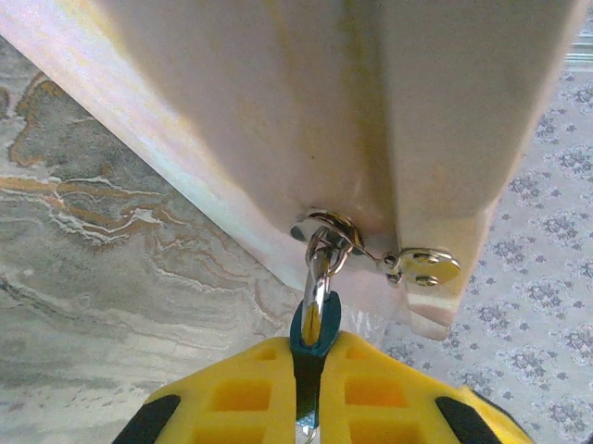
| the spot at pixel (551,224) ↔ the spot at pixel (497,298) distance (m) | 0.154 |
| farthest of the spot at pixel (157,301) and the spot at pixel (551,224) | spot at pixel (551,224) |
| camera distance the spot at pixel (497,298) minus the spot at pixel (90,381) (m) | 0.518 |
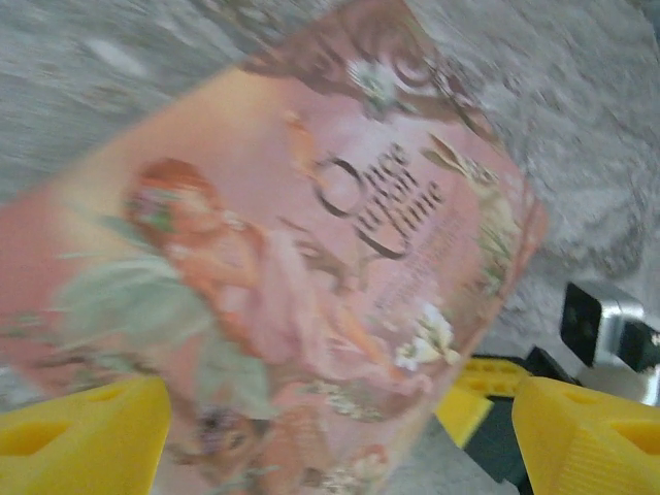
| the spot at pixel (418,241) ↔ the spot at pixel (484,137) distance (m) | 0.084 |
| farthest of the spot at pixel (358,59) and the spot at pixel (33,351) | spot at pixel (358,59) |
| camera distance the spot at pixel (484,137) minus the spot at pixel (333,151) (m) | 0.049 |
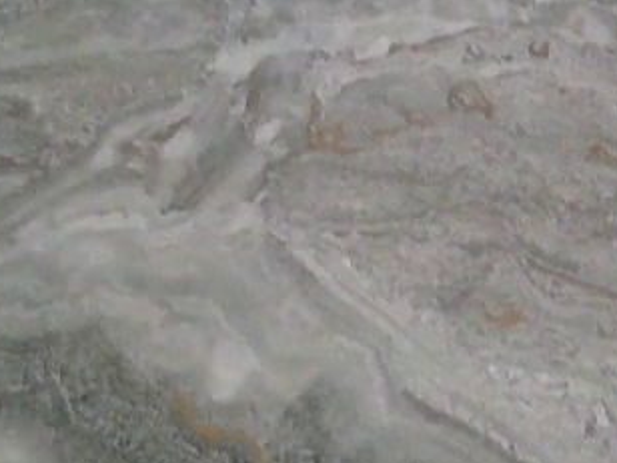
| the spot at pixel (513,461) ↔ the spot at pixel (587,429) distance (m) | 0.019 |
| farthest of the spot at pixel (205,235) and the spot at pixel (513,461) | spot at pixel (205,235) |
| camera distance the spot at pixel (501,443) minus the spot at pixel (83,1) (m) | -0.099 |
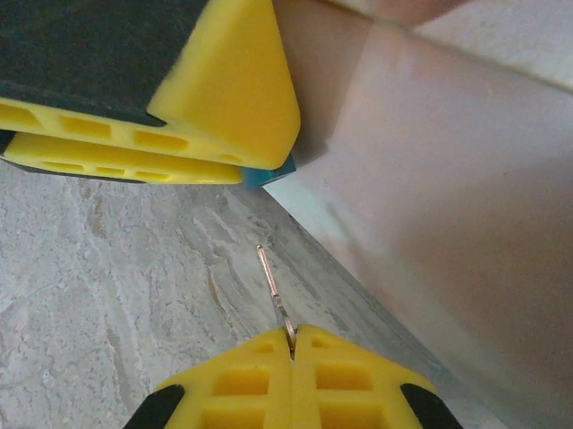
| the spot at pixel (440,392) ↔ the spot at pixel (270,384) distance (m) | 0.107 |
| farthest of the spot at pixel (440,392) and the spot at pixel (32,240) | spot at pixel (32,240) |
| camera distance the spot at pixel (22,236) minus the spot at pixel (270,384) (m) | 0.161 |
